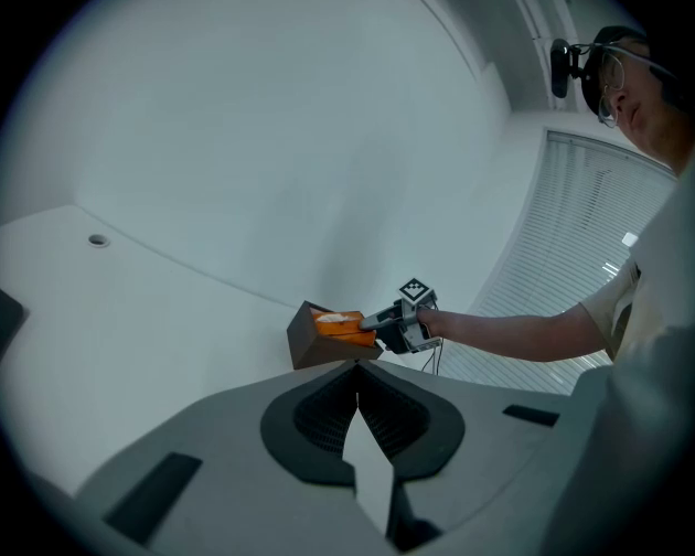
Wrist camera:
Operator: Distance of the spot at pixel (x=285, y=262) from the lens, in cm? Digits only.
Robot: 46.6
Operator: How far does the camera sit from the spot at pixel (x=470, y=253), in cm? Digits only.
Robot: 64.9
Operator: The spot at pixel (x=333, y=352) — depth, in cm? Digits only.
Robot: 34.4
Operator: Camera-to-spot at pixel (x=408, y=273) range, in cm? Digits only.
Robot: 65.9
